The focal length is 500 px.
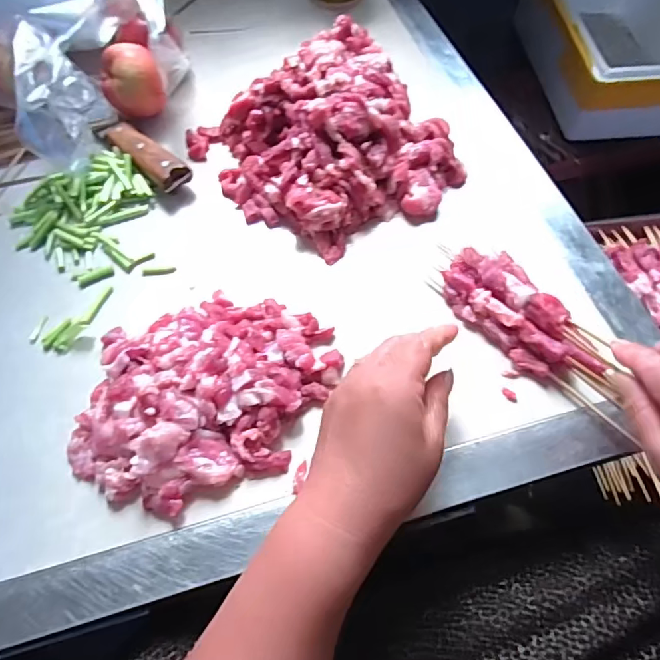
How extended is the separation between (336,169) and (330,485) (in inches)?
11.10

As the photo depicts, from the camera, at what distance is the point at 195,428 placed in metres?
0.342

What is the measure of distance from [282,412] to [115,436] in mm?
112

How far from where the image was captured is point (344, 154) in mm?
441

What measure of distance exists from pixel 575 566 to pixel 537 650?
0.214ft

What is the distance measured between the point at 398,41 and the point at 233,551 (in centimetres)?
59.0

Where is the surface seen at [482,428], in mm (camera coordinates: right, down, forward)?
(109, 71, 362)

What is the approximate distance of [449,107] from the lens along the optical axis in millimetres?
562

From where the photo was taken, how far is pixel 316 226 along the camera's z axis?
437 mm

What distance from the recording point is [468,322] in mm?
403

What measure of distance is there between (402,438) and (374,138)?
29.9cm

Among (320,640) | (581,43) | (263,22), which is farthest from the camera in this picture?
(581,43)

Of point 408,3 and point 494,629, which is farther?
point 408,3

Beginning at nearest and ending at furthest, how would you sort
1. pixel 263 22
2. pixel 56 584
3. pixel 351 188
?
pixel 56 584, pixel 351 188, pixel 263 22

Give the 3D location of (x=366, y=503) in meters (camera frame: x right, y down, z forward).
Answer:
(0.019, 0.090, 0.261)

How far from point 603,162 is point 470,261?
750 mm

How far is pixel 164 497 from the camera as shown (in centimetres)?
33.0

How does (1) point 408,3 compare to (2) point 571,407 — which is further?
(1) point 408,3

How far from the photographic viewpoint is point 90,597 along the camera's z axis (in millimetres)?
309

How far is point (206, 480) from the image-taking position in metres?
0.335

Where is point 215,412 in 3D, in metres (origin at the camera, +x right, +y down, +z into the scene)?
(-0.080, 0.057, 0.348)

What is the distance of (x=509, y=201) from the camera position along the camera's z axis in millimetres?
490

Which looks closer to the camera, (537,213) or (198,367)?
(198,367)
